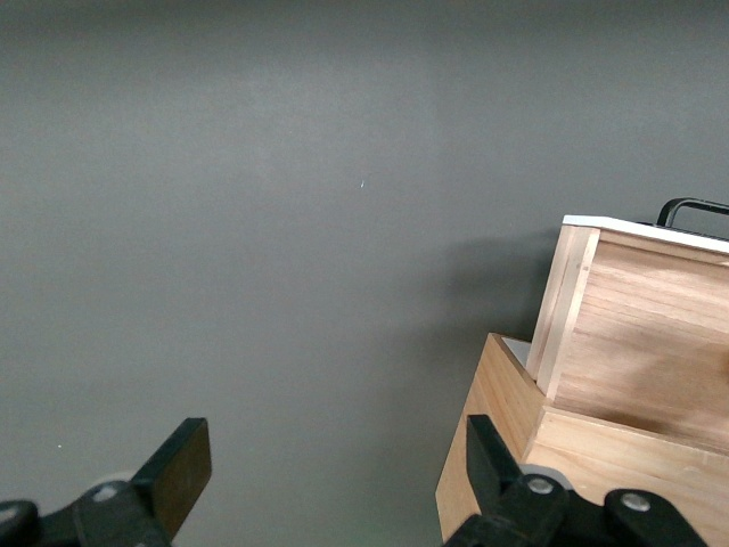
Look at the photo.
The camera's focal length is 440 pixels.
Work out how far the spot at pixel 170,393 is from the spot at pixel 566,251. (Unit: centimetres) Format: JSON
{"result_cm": 54.5}
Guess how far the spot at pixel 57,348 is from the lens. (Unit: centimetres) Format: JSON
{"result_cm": 61.2}
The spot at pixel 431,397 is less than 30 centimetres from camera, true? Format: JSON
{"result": false}
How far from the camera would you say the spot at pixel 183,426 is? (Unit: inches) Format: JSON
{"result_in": 5.5}
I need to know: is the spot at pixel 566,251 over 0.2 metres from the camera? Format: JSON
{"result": true}
